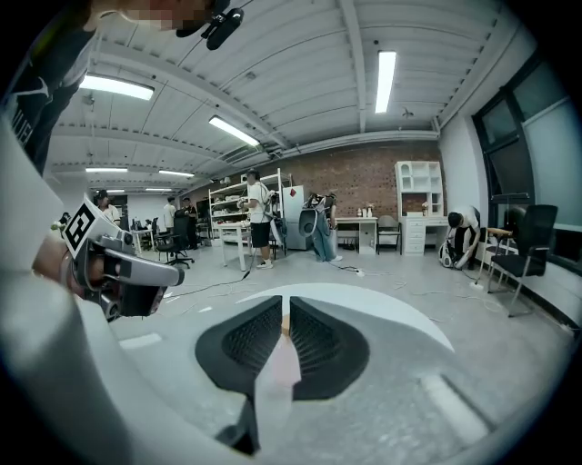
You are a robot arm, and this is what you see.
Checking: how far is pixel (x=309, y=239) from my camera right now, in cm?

Somewhere near 338 centimeters.

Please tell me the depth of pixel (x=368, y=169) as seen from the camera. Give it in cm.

Its depth is about 283 centimeters.

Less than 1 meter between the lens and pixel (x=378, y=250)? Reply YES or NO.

NO.

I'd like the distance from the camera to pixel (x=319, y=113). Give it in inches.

Pixel (x=319, y=113) sits about 88 inches away.

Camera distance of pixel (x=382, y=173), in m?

2.69 meters or so.

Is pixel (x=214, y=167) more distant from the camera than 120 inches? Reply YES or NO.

YES.

